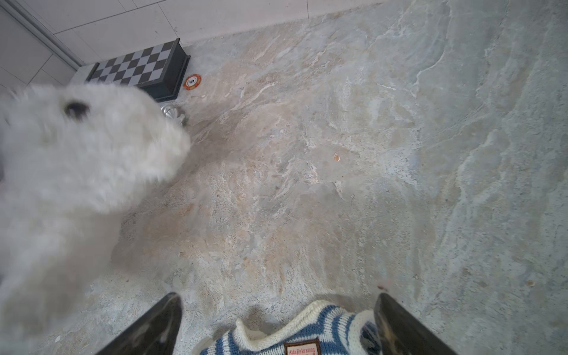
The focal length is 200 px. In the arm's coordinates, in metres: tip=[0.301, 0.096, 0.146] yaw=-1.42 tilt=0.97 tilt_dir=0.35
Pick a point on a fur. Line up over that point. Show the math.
Fur: pixel (81, 168)
Where the gripper would land: (307, 303)
Error right in the picture ≈ -0.135 m
Error up in the picture ≈ 0.082 m
Picture right, in the arm's axes = (cos(yaw), sin(yaw)) = (cos(-1.42), sin(-1.42)) = (0.150, -0.989)
Picture up, in the arm's axes = (-sin(yaw), cos(yaw)) = (0.989, 0.150)
Move = error right * picture right + error up * picture up = -0.135 * (0.150, -0.989) + 0.082 * (0.989, 0.150) = (0.061, 0.146) m
New position = tip + move = (0.301, 0.096) + (0.061, 0.146) = (0.362, 0.242) m
Length of the move = sqrt(0.061^2 + 0.146^2) = 0.158 m
Lined up already (within 0.02 m)? 0.158 >= 0.02, so no
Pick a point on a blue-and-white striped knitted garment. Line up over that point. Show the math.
Blue-and-white striped knitted garment: pixel (346, 332)
Where the gripper would land: (307, 303)
Error right in the picture ≈ 0.035 m
Error up in the picture ≈ -0.020 m
Picture right, in the arm's axes = (cos(yaw), sin(yaw)) = (cos(-1.42), sin(-1.42)) = (0.150, -0.989)
Picture up, in the arm's axes = (-sin(yaw), cos(yaw)) = (0.989, 0.150)
Move = error right * picture right + error up * picture up = 0.035 * (0.150, -0.989) + (-0.020) * (0.989, 0.150) = (-0.015, -0.038) m
New position = tip + move = (0.301, 0.096) + (-0.015, -0.038) = (0.286, 0.058) m
Length of the move = sqrt((-0.015)^2 + (-0.038)^2) = 0.041 m
Lined up already (within 0.02 m)? 0.041 >= 0.02, so no
